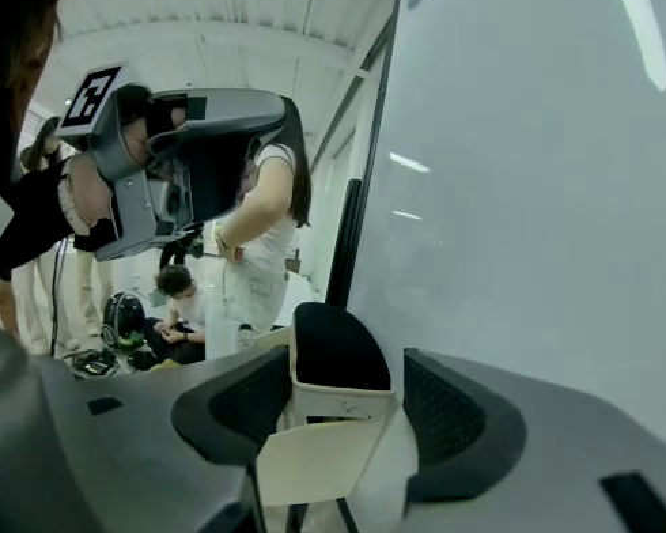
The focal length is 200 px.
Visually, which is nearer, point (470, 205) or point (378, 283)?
point (470, 205)

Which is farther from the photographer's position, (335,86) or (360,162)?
(335,86)

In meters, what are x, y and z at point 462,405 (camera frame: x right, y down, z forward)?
(0.040, 0.045, 0.052)

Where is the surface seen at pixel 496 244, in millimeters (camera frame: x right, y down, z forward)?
(72, -9, 75)

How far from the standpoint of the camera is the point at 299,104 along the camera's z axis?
7.488 ft

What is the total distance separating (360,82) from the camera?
5.189 feet

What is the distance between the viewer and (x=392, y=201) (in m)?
0.17

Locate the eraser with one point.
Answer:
[340, 362]

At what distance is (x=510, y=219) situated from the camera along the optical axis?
68 mm

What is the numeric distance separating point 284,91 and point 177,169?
2897 millimetres

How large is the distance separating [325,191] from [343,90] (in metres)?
1.65

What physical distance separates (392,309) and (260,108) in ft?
0.61

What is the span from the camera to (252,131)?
0.467ft

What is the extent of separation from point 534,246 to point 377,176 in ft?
0.54

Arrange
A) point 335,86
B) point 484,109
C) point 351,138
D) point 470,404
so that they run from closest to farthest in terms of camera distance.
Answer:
point 470,404
point 484,109
point 335,86
point 351,138

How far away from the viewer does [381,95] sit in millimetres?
204

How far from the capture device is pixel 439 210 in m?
0.11

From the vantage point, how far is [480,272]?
0.08 meters
